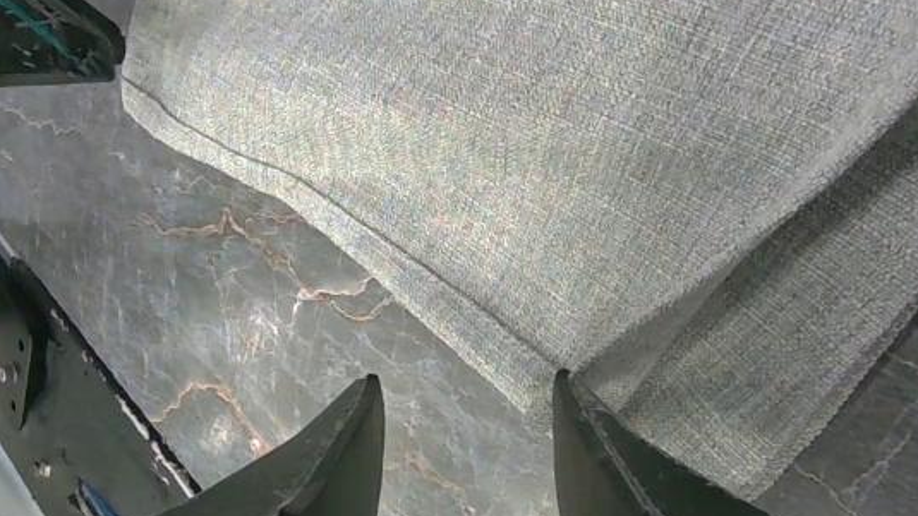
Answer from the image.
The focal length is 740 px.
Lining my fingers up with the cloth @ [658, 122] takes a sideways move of 39 millimetres to the right.
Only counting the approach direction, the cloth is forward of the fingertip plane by 45 millimetres.
